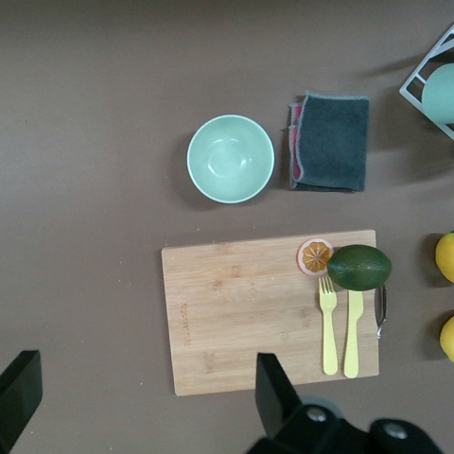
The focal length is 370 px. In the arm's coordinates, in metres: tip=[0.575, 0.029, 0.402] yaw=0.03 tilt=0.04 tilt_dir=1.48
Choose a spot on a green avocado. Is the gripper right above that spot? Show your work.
Green avocado: pixel (357, 267)
Where the gripper would land: (165, 247)
Error right in the picture ~ 0.266 m
Error up in the picture ~ -0.025 m
Picture right, in the arm's axes = (cos(yaw), sin(yaw)) = (cos(0.03), sin(0.03)) = (1.000, 0.030)
Picture up, in the arm's axes = (-sin(yaw), cos(yaw)) = (-0.030, 1.000)
Move = error right * picture right + error up * picture up = 0.266 * (1.000, 0.030) + (-0.025) * (-0.030, 1.000) = (0.267, -0.017) m
Target = tip + move = (0.575, 0.029) + (0.267, -0.017) = (0.842, 0.012) m
Distance to move = sqrt(0.267**2 + (-0.017)**2) = 0.268 m
Lined up (within 0.02 m)? 0.268 >= 0.02, so no
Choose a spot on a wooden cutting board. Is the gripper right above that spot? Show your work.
Wooden cutting board: pixel (240, 297)
Where the gripper would land: (165, 247)
Error right in the picture ~ 0.114 m
Error up in the picture ~ -0.079 m
Picture right, in the arm's axes = (cos(yaw), sin(yaw)) = (cos(0.03), sin(0.03)) = (1.000, 0.030)
Picture up, in the arm's axes = (-sin(yaw), cos(yaw)) = (-0.030, 1.000)
Move = error right * picture right + error up * picture up = 0.114 * (1.000, 0.030) + (-0.079) * (-0.030, 1.000) = (0.116, -0.076) m
Target = tip + move = (0.575, 0.029) + (0.116, -0.076) = (0.691, -0.047) m
Distance to move = sqrt(0.116**2 + (-0.076)**2) = 0.139 m
Lined up (within 0.02 m)? 0.139 >= 0.02, so no
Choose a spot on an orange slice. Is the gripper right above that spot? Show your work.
Orange slice: pixel (316, 251)
Where the gripper would land: (165, 247)
Error right in the picture ~ 0.228 m
Error up in the picture ~ -0.009 m
Picture right, in the arm's axes = (cos(yaw), sin(yaw)) = (cos(0.03), sin(0.03)) = (1.000, 0.030)
Picture up, in the arm's axes = (-sin(yaw), cos(yaw)) = (-0.030, 1.000)
Move = error right * picture right + error up * picture up = 0.228 * (1.000, 0.030) + (-0.009) * (-0.030, 1.000) = (0.228, -0.002) m
Target = tip + move = (0.575, 0.029) + (0.228, -0.002) = (0.803, 0.027) m
Distance to move = sqrt(0.228**2 + (-0.002)**2) = 0.228 m
Lined up (within 0.02 m)? 0.228 >= 0.02, so no
